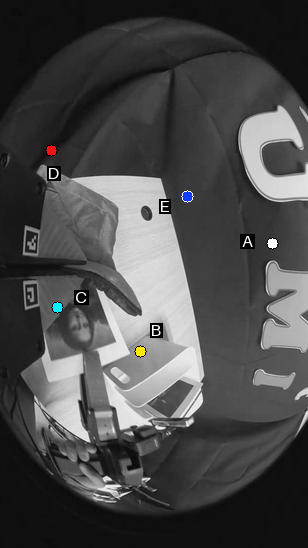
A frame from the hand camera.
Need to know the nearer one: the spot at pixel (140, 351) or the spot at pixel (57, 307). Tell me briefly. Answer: The spot at pixel (57, 307) is in front.
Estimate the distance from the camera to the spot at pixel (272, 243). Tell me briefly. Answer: That's 40.9 cm.
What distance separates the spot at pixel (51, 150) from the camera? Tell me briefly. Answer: 43.6 cm, roughly.
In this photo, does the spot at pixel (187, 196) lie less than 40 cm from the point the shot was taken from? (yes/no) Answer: no
